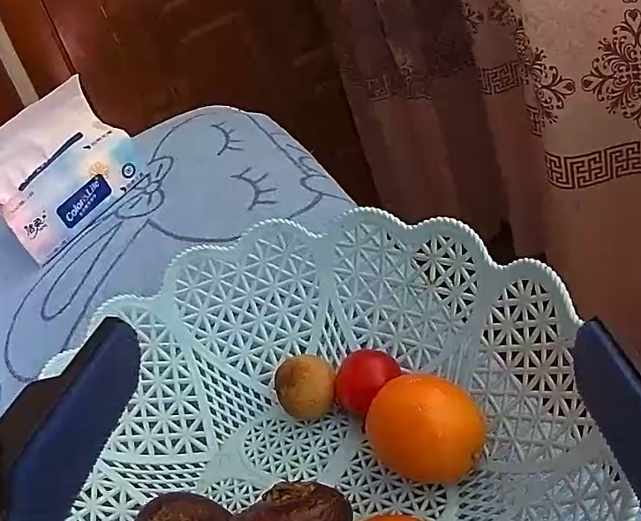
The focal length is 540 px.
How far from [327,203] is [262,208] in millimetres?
42

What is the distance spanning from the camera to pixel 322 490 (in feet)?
0.54

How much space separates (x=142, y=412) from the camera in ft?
0.74

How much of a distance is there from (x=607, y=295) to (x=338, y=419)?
0.65m

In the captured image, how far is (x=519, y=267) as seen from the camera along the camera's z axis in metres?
0.18

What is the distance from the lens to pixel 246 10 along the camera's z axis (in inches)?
47.43

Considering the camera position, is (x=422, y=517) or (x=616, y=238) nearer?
(x=422, y=517)

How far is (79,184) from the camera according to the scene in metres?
0.40

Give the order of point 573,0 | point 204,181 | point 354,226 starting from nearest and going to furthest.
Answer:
1. point 354,226
2. point 204,181
3. point 573,0

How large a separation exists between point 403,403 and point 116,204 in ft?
1.09

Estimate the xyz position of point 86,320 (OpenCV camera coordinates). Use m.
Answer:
(-0.147, 0.042, 0.321)

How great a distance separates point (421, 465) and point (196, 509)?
0.266 feet

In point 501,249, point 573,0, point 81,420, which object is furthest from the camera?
point 501,249

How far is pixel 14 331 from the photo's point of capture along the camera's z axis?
34.0cm

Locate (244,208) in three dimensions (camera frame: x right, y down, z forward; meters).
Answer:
(-0.050, -0.033, 0.354)

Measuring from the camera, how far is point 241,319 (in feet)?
0.80

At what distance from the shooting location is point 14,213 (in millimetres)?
377

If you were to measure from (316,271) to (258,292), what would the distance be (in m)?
0.03

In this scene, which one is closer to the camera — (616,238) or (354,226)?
(354,226)

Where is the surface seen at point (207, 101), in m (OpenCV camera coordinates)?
(-0.294, -0.400, 1.326)

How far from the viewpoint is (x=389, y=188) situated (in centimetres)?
113.2

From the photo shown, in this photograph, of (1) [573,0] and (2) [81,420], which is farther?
(1) [573,0]

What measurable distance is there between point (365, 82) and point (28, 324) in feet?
2.57
